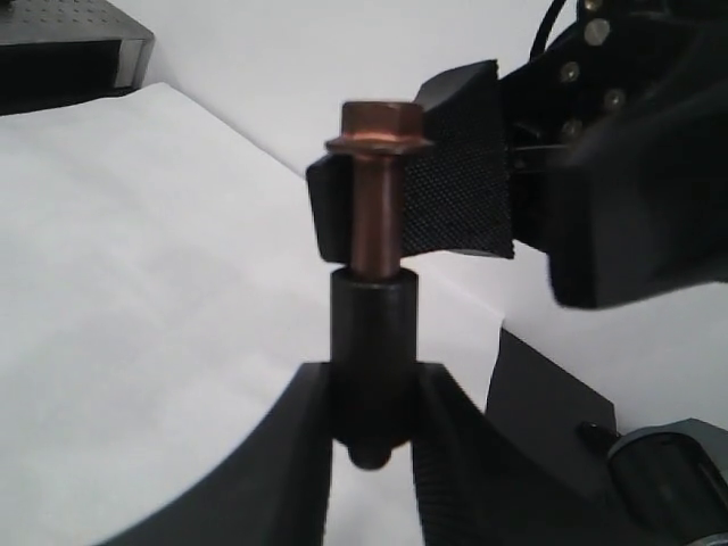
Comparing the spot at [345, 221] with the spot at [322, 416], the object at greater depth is the spot at [345, 221].
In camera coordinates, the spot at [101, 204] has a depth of 56 cm.
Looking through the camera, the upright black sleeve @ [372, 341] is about 11 cm away.
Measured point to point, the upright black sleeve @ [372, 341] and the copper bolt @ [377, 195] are 3 cm apart.
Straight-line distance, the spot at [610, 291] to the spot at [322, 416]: 6 cm.
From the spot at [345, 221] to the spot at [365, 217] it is 1 cm.
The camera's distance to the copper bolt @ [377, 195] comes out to 11 cm.
